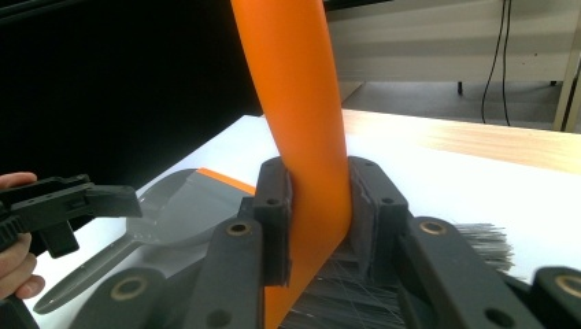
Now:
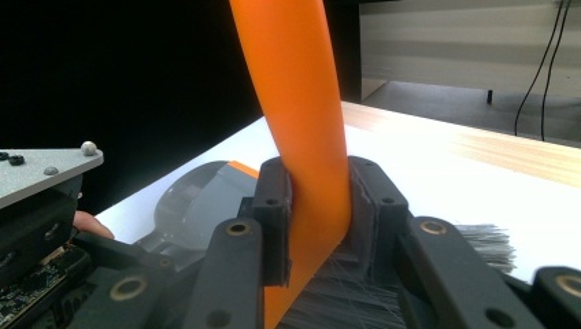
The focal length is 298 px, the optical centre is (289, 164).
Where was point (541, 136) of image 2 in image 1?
[507, 121]
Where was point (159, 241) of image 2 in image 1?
[129, 243]
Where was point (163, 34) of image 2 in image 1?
[133, 59]
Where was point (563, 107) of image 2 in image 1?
[528, 92]
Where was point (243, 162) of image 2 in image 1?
[213, 169]
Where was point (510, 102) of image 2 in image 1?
[478, 91]
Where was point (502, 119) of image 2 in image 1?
[473, 109]
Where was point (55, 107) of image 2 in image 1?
[34, 135]
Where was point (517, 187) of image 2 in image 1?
[439, 162]
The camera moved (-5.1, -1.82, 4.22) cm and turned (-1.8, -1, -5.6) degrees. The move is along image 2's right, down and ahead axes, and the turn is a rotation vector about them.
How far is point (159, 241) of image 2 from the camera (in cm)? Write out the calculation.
Same point in image 1: (129, 243)
Lens distortion: small
Corrected for the turn = (129, 243) rotated by (1.8, 1, 5.6) degrees = (130, 217)
Parallax in x = 130 − 159 = -29 px
Pixels from centre = 130 − 289 = -159 px
Depth = (focal length × move right − pixels from centre × move ahead) ÷ parallax = (298 × (-5.1) − (-159) × 4.22) ÷ (-29) = (-1519.8 − (-670.98)) ÷ (-29) = -848.82 ÷ (-29) = 29.3 cm
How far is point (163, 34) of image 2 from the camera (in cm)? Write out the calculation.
Same point in image 1: (133, 59)
Lens distortion: small
Corrected for the turn = (133, 59) rotated by (1.8, 1, 5.6) degrees = (149, 35)
Parallax in x = 149 − 163 = -14 px
Pixels from centre = 149 − 289 = -140 px
Depth = (focal length × move right − pixels from centre × move ahead) ÷ parallax = (298 × (-5.1) − (-140) × 4.22) ÷ (-14) = (-1519.8 − (-590.8)) ÷ (-14) = -929 ÷ (-14) = 66.4 cm
